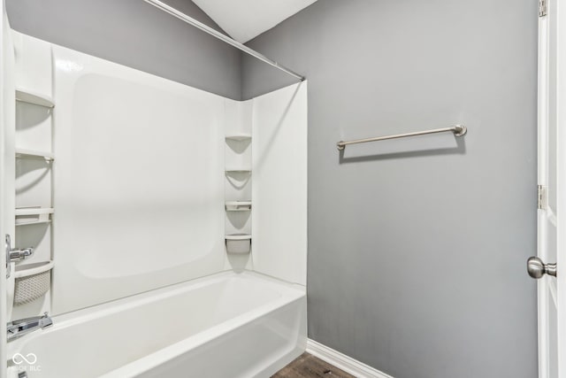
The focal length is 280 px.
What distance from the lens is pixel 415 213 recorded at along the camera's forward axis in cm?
154

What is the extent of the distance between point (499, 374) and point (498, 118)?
1.19 metres

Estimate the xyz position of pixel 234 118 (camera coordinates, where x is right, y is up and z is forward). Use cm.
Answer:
(-43, 63, 248)

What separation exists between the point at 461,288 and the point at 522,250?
1.05 ft

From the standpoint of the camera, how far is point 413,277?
154 centimetres

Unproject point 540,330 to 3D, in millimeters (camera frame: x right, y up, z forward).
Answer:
(1027, -564, 1112)

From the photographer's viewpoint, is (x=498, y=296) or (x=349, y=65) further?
(x=349, y=65)

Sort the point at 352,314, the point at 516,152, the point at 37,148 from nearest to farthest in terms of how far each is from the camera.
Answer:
1. the point at 516,152
2. the point at 37,148
3. the point at 352,314

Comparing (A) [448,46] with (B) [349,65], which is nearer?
(A) [448,46]

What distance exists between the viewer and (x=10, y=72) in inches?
47.0

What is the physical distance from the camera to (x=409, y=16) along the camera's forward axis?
1.57 m

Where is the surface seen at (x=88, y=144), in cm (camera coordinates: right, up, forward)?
(-115, 26, 166)

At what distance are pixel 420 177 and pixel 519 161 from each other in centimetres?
42

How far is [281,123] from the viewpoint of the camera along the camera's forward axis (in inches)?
86.8

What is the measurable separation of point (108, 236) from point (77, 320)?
471 millimetres

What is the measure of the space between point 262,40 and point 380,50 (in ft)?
3.78

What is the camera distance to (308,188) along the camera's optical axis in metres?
2.04

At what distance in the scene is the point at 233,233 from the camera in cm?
245

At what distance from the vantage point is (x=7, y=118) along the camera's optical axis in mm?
1141

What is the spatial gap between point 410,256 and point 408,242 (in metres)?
0.08

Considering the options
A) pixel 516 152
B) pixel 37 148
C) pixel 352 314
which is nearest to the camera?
pixel 516 152

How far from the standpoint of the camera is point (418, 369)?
1521mm

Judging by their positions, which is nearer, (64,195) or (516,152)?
(516,152)
